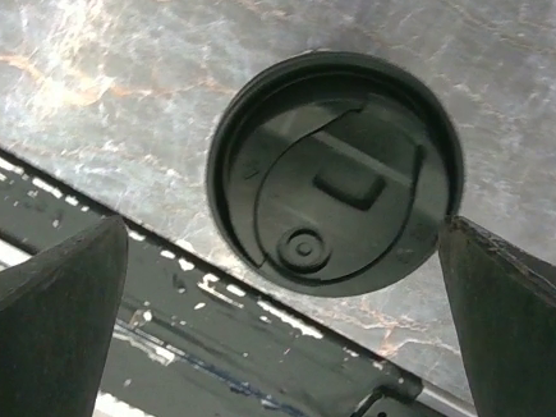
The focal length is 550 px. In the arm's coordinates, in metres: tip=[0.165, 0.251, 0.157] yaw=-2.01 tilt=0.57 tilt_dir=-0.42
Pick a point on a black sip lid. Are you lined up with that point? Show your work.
Black sip lid: at (336, 156)
Where the gripper would land: (283, 188)
Offset right in the image ≈ 0.016 m
Offset up in the image ≈ 0.011 m
Image right, in the arm's axes = (cos(yaw), sin(yaw)) = (cos(-2.01), sin(-2.01)) = (-0.425, -0.905)
Image up, in the arm's axes = (-sin(yaw), cos(yaw)) = (0.905, -0.425)
Move = offset right × image right + offset up × image up = 0.016 × (-0.425, -0.905) + 0.011 × (0.905, -0.425) = (0.003, -0.019) m
Target = tip + move = (0.165, 0.251) + (0.003, -0.019) = (0.168, 0.232) m
Length of the move = √(0.003² + (-0.019)²) = 0.019 m
Lined up (within 0.02 m)? 0.019 < 0.02, so yes
